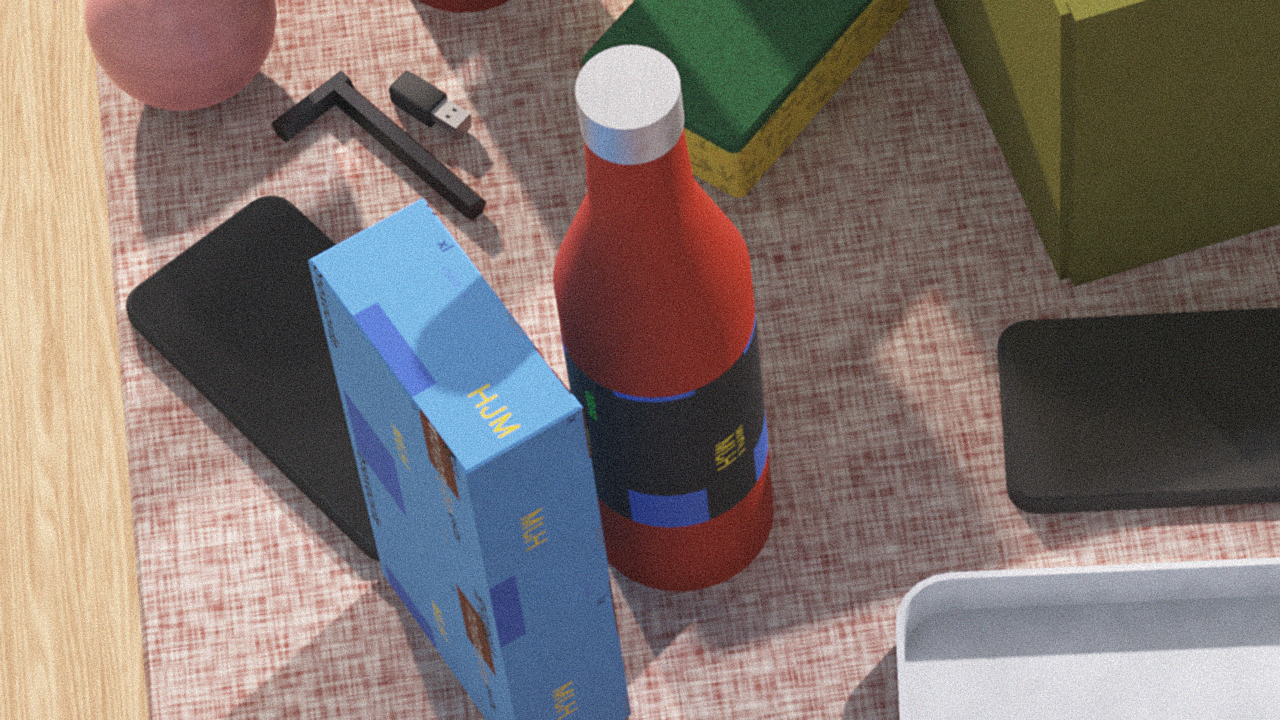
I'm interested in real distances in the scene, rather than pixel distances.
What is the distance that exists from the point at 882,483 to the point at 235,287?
0.23m

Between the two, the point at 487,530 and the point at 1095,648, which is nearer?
the point at 487,530

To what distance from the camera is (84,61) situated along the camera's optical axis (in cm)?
271.4

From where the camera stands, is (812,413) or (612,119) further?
(812,413)

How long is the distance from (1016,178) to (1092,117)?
0.330 ft

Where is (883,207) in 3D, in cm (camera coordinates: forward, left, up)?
(153.2, -8.3, 5.2)

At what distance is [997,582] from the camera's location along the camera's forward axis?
1.42m

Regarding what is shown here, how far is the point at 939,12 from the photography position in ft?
5.17

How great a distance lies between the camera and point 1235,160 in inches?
58.13

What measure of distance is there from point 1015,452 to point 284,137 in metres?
0.29

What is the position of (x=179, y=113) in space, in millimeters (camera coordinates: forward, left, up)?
(1577, 162, 87)

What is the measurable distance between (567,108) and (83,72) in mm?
1189

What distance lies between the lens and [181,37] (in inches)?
60.14

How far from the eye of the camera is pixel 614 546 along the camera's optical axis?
1447 mm

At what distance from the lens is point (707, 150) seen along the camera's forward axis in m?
1.52

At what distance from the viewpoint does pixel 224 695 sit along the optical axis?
1.45 metres

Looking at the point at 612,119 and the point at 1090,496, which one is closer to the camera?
the point at 612,119
